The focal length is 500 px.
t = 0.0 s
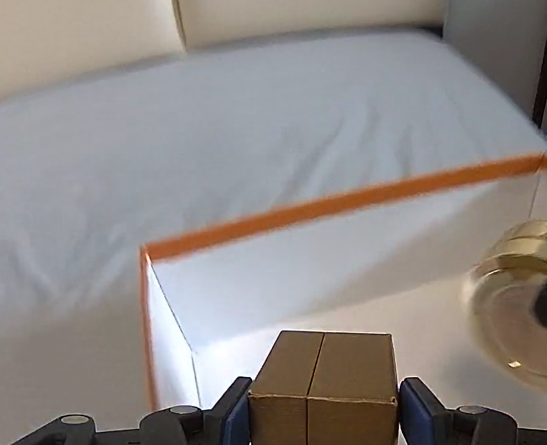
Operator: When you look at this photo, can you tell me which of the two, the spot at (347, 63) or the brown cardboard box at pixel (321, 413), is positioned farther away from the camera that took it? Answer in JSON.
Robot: {"result": "spot at (347, 63)"}
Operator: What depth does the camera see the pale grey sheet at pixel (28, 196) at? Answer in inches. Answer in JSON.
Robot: {"result_in": 23.2}
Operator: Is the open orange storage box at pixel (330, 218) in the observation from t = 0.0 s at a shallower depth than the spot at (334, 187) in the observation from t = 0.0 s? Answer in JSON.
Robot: {"result": true}
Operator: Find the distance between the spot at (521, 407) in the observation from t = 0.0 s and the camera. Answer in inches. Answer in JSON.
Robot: {"result_in": 12.1}
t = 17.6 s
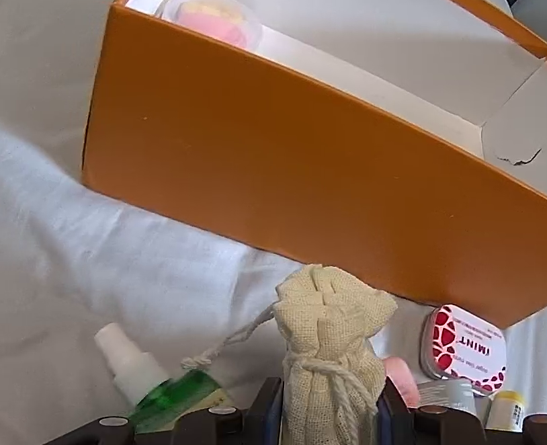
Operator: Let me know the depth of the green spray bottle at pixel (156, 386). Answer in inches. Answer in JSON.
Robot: {"result_in": 8.3}
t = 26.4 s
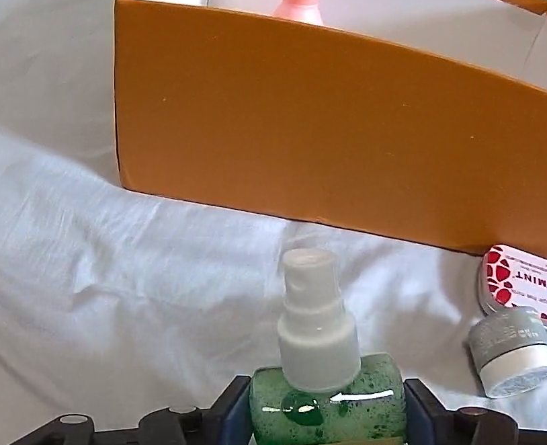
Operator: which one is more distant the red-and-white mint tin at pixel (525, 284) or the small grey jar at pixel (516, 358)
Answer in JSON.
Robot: {"result": "red-and-white mint tin"}
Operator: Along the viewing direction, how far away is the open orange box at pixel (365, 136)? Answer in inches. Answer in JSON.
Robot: {"result_in": 9.7}
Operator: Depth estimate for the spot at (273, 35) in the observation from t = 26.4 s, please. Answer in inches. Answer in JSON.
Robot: {"result_in": 8.5}
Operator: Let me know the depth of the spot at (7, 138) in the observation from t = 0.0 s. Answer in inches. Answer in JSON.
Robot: {"result_in": 28.5}
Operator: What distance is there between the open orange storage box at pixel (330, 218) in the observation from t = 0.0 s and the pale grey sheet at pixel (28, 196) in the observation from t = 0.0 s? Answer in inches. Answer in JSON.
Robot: {"result_in": 17.4}
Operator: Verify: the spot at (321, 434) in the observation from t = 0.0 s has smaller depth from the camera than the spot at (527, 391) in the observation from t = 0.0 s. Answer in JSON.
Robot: {"result": true}
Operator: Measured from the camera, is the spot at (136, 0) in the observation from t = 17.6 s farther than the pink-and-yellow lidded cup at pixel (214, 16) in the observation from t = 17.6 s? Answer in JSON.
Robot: {"result": false}
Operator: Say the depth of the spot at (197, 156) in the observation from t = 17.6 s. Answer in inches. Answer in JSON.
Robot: {"result_in": 9.5}
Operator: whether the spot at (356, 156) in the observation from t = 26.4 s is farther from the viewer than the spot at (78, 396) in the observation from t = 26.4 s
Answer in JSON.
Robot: {"result": true}
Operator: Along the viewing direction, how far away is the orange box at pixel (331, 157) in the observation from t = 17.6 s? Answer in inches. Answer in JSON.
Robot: {"result_in": 9.0}
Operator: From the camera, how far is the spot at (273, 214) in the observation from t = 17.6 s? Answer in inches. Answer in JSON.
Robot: {"result_in": 10.5}
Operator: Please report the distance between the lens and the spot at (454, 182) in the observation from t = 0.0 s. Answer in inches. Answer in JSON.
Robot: {"result_in": 12.6}
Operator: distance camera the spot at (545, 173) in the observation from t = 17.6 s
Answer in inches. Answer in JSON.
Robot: {"result_in": 13.6}
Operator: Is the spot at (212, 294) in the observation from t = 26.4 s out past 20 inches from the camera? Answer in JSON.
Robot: {"result": false}
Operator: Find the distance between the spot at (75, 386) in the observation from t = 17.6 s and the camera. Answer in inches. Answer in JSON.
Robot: {"result_in": 8.3}
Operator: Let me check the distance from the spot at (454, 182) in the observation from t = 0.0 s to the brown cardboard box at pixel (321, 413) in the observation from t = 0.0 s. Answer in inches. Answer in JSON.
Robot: {"result_in": 9.6}
